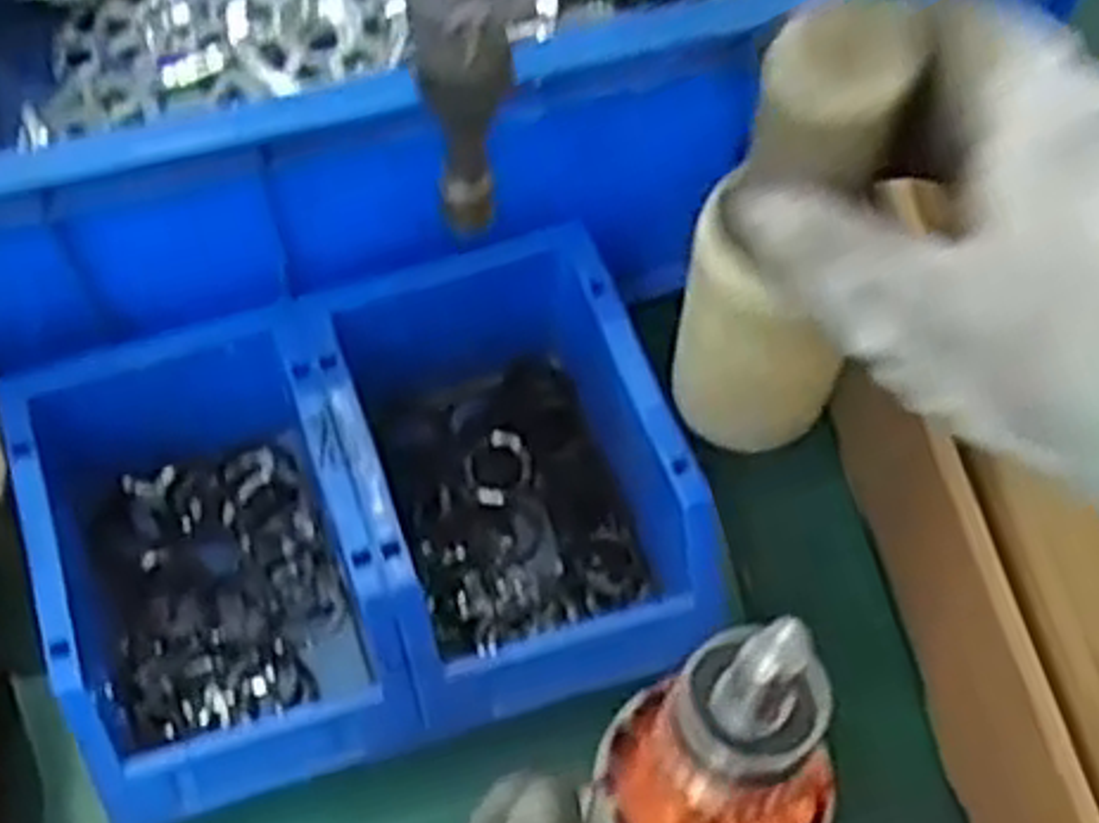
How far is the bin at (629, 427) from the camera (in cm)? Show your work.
Endpoints: (467, 254), (594, 692)
Real size ≈ 16.0 cm
Size in the image = √((594 − 467)² + (692 − 254)²) = 456 px
Focal length ≈ 1400 px
Depth = focal length × real size ÷ size in the image = 1400 × 16.0 ÷ 456 = 49.1 cm
